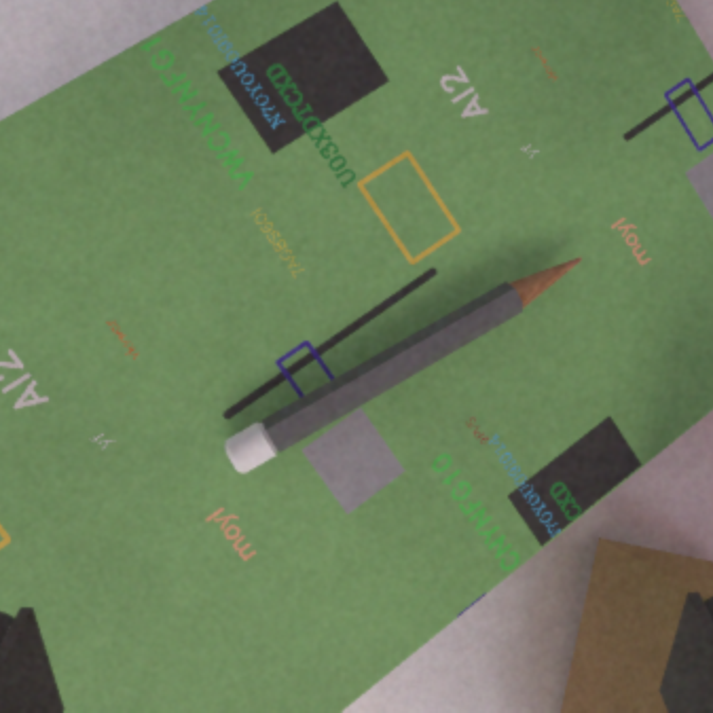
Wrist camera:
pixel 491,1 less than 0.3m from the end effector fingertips Yes.
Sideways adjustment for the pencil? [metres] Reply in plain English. Seen from the wrist camera, the pencil is offset from the fingertips by 0.004m right.
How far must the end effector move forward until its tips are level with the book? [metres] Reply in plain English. Looking down the gripper's axis, the fingertips are behind the book by 0.099m.
